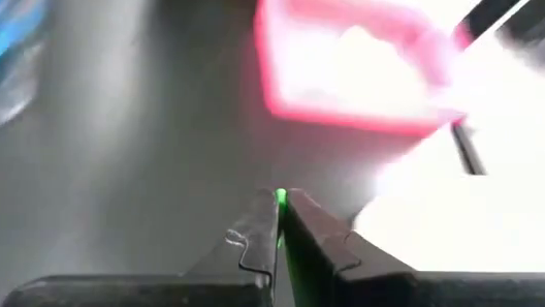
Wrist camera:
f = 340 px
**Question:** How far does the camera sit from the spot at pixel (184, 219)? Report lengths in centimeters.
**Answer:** about 26.3 cm

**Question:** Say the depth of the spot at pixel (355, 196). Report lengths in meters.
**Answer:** about 0.337 m

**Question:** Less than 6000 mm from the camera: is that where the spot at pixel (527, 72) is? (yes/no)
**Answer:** yes

